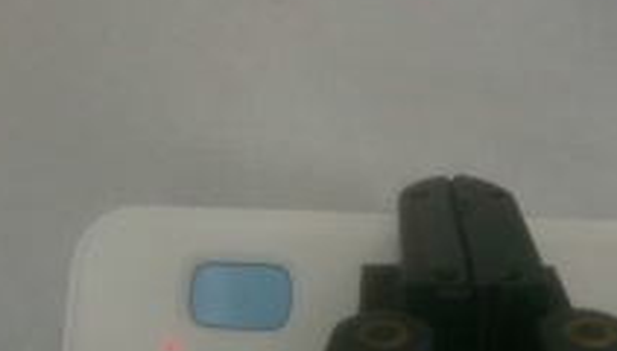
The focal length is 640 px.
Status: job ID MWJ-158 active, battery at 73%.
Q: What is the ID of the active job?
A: The active job ID is MWJ-158.
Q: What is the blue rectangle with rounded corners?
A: It looks like a button or a flat panel.
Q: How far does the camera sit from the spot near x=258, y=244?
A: 113 mm.
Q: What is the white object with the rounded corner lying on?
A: The white object is lying on a plain grey surface.
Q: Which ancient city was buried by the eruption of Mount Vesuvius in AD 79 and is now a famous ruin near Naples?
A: The city was Pompeii.
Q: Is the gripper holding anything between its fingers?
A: Nothing that can be seen.
